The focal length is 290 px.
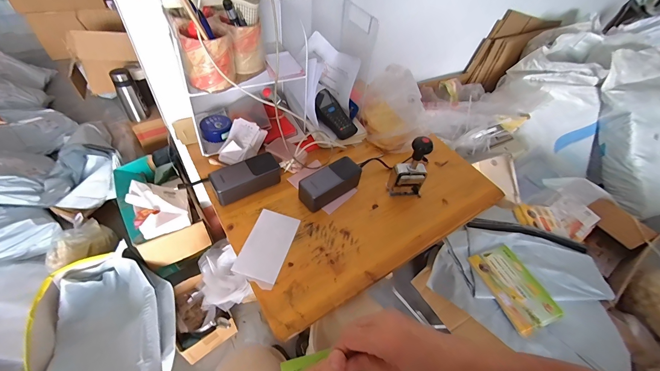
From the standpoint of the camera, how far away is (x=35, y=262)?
3.056ft

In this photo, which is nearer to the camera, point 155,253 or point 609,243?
point 155,253

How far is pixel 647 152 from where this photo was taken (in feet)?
3.796

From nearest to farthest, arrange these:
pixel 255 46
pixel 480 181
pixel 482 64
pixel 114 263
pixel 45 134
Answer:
pixel 255 46, pixel 480 181, pixel 114 263, pixel 45 134, pixel 482 64

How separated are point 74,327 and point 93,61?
876 mm

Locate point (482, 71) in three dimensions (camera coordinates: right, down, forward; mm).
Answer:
(809, -606, 1534)

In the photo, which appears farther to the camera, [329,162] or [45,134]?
[45,134]

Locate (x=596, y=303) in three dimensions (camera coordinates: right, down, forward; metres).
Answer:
(0.698, 0.310, 0.767)

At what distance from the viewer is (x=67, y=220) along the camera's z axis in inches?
39.67

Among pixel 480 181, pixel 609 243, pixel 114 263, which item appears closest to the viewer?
pixel 480 181

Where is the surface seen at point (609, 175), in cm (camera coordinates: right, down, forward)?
(120.2, -4.4, 125.5)

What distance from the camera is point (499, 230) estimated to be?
0.903 meters

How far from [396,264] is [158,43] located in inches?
24.04

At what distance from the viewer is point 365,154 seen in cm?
72.2

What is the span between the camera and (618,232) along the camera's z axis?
950 millimetres

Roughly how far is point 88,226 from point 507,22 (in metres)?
1.956

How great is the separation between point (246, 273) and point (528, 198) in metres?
1.214

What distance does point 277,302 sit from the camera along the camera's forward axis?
0.452 meters

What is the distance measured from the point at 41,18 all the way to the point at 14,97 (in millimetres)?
474

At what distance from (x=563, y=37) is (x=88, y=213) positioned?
6.635 feet

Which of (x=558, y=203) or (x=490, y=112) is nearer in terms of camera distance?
(x=558, y=203)

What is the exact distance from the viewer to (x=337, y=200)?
1.952 feet

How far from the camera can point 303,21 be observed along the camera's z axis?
2.291ft
